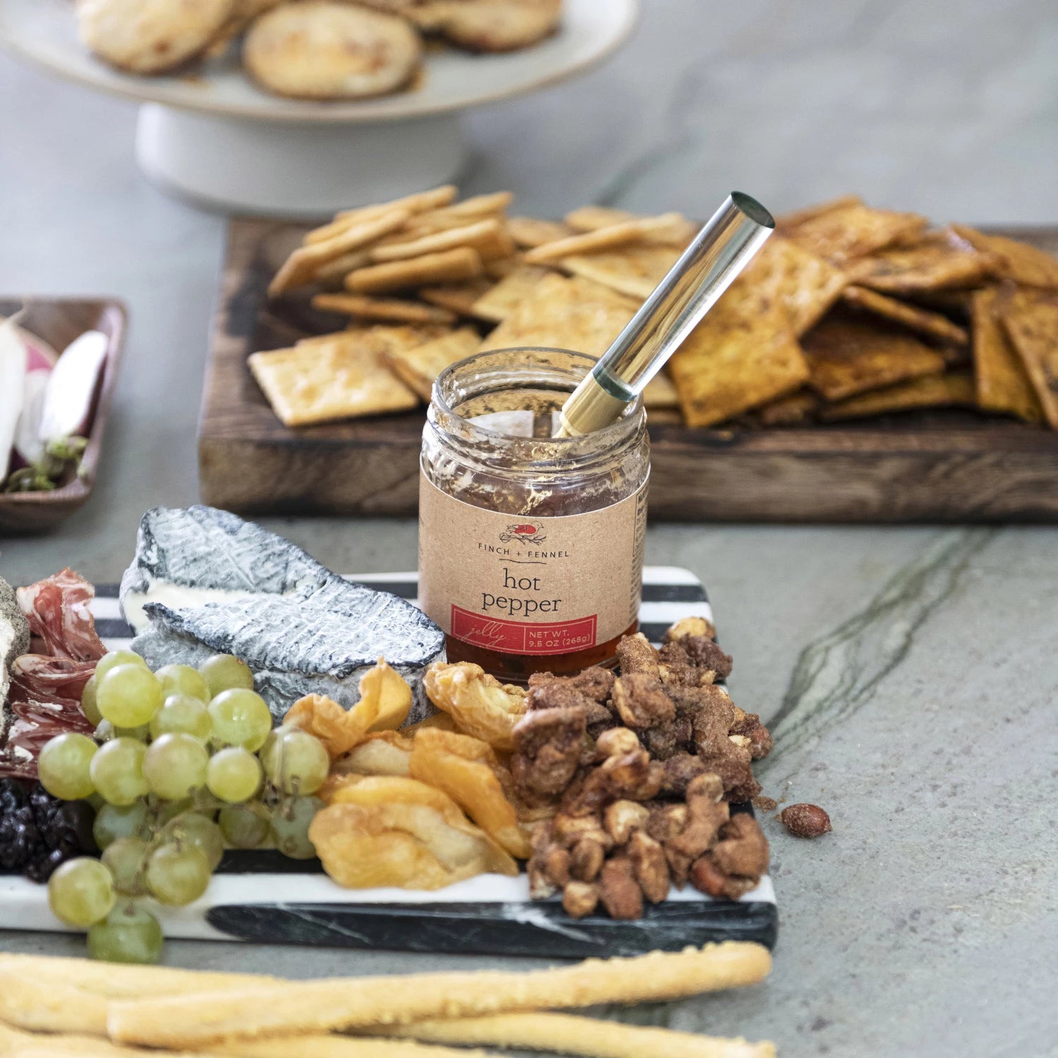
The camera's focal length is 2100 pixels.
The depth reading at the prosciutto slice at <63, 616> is 65.9 cm.
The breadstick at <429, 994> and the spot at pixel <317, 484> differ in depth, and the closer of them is the breadstick at <429, 994>.
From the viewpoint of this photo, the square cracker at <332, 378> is 78.7 cm away.
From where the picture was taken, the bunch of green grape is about 55.9 cm away.
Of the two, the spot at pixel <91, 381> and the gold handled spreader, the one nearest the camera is the gold handled spreader.
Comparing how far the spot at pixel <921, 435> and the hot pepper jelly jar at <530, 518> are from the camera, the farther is the spot at pixel <921, 435>.
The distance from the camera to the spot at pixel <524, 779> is 58.1 cm.
